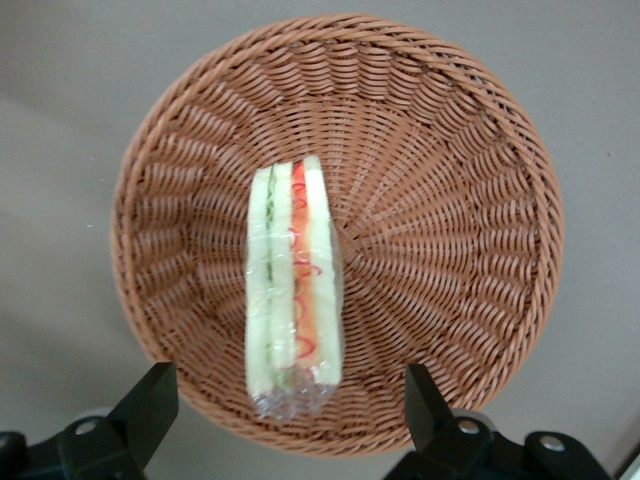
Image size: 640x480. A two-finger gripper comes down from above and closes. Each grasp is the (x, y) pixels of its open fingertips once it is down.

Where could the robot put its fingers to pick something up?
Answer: [[221, 334], [369, 299]]

